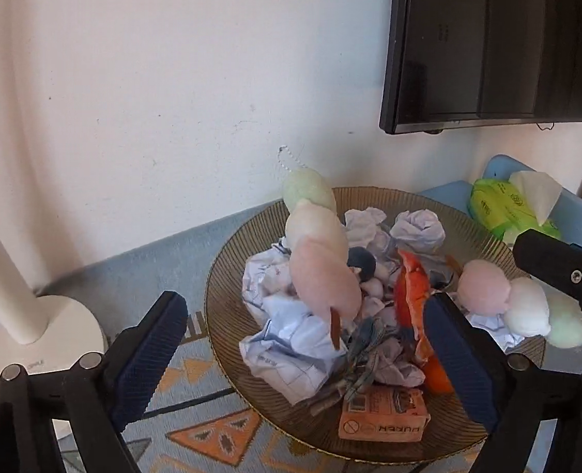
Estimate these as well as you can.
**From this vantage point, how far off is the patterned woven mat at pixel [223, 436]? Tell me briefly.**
I'd say 7.7 inches.

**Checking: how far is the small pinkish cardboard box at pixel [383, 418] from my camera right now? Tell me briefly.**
That's 6.6 inches.

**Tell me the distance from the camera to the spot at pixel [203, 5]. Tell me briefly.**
Roughly 7.9 inches from the viewpoint.

